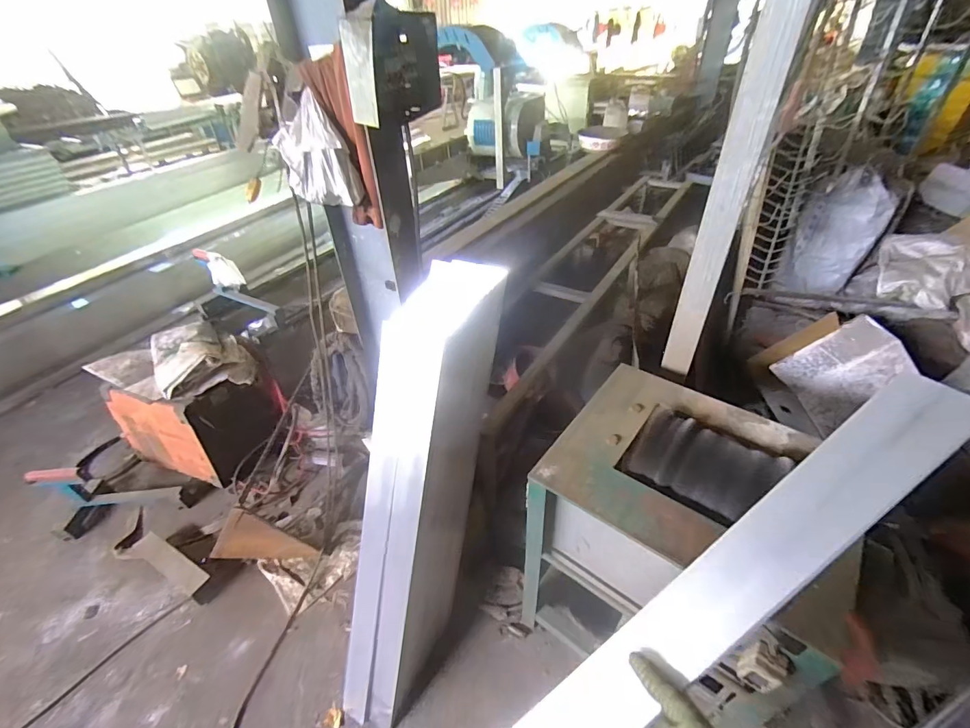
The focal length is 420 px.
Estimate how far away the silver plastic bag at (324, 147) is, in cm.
108.1
